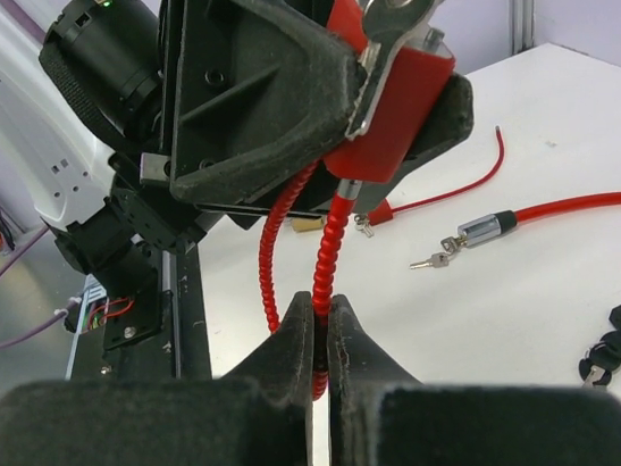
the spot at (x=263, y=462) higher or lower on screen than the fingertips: lower
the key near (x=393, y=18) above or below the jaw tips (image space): above
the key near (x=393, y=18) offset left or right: 0.5 inches right
